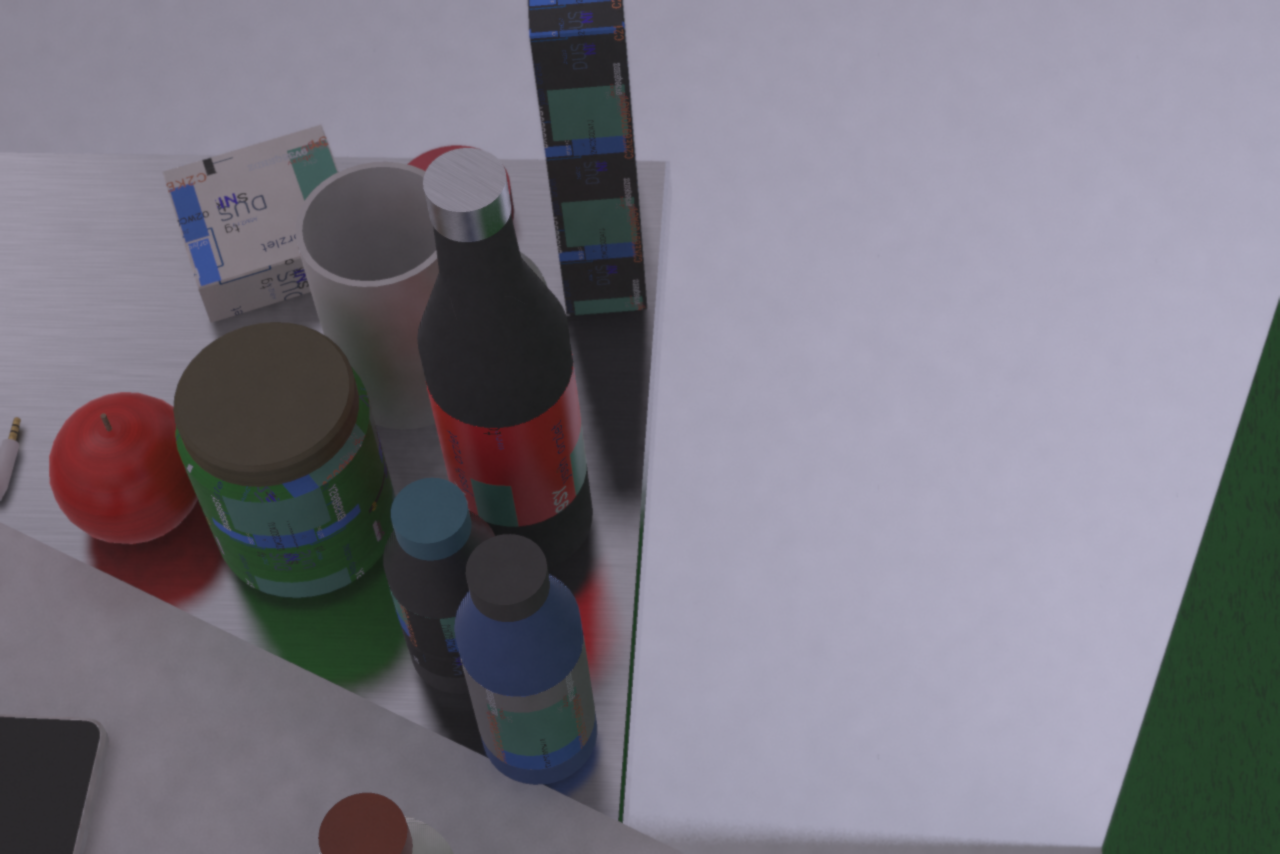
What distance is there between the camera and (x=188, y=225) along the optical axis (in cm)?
102.9

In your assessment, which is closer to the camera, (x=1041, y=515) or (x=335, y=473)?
(x=335, y=473)

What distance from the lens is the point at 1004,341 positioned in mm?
2067

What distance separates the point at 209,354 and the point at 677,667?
105.2 centimetres

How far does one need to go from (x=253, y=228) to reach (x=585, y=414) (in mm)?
187

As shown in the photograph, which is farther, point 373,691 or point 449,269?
point 373,691

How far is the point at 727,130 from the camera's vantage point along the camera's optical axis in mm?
2235

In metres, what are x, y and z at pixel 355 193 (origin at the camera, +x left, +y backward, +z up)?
(0.126, -0.947, 0.103)

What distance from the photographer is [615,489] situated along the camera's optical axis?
0.966 m

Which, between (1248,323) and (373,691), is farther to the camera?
(1248,323)

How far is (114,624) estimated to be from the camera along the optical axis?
94.0cm

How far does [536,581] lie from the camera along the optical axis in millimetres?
784

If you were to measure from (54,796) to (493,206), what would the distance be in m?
0.323

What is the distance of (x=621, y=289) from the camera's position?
1.006m

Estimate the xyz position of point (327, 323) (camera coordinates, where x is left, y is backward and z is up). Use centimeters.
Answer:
(13.7, -94.1, 4.5)

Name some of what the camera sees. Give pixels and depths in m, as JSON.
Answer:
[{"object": "jar", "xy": [285, 458], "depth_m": 0.858}]

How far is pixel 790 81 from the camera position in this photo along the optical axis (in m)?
2.269

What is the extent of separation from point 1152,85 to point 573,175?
1441mm
